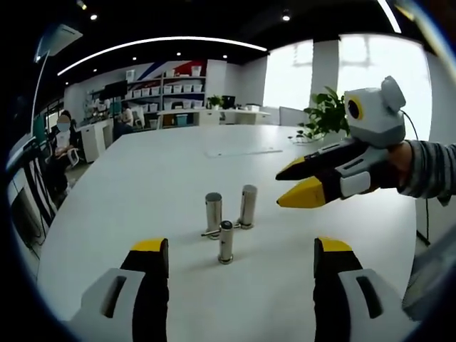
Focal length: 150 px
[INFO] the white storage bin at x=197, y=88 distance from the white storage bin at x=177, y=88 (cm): 69
